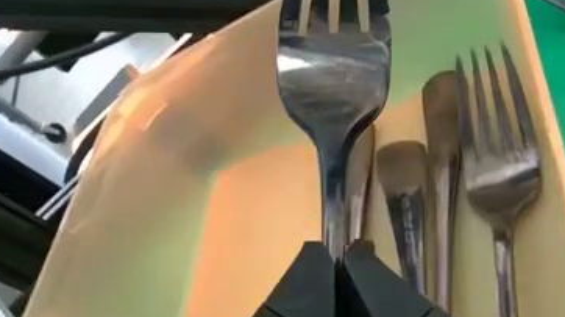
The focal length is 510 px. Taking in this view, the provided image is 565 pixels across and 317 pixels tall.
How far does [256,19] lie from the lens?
220mm

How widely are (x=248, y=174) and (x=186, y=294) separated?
6.9 cm

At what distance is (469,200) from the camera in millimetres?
172

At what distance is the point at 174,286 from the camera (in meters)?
0.25

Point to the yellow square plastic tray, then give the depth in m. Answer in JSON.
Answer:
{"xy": [170, 192], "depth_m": 0.270}

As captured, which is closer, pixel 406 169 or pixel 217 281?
pixel 406 169

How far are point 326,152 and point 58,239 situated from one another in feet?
0.53

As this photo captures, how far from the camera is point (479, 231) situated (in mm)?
171

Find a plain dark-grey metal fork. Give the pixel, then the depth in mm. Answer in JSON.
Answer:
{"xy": [328, 44], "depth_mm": 116}

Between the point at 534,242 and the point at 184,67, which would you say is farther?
the point at 184,67

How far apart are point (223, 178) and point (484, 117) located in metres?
0.14

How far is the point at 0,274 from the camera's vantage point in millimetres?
284

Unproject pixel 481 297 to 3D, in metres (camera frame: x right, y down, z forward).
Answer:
(0.063, 0.044, 0.158)

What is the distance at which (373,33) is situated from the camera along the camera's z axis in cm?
11.6

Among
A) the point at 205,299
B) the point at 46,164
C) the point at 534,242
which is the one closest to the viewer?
the point at 534,242

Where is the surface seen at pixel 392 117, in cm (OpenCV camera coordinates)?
(4.9, -1.8, 22.5)

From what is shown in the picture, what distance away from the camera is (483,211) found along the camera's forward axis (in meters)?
0.17

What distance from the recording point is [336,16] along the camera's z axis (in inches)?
4.70

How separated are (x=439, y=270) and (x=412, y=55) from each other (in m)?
0.09
